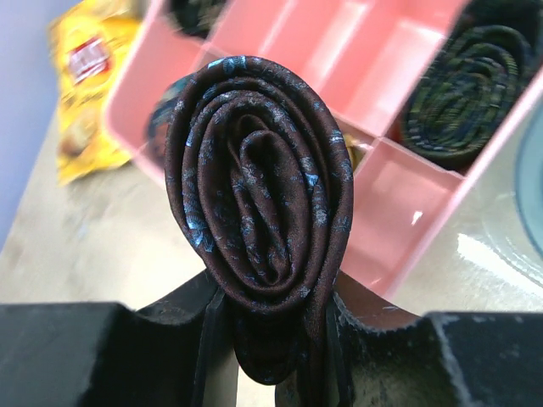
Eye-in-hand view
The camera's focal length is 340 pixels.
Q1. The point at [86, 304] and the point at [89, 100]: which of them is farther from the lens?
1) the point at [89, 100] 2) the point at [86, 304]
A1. 1) the point at [89, 100]

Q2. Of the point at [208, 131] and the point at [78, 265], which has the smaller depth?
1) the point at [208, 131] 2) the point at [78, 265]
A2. 1) the point at [208, 131]

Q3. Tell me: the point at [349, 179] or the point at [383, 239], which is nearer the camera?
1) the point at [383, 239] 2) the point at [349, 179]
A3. 2) the point at [349, 179]

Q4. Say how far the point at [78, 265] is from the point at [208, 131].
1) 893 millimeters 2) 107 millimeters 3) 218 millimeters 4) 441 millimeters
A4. 4) 441 millimeters

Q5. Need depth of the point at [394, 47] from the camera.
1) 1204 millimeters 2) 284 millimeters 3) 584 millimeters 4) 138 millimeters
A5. 2) 284 millimeters

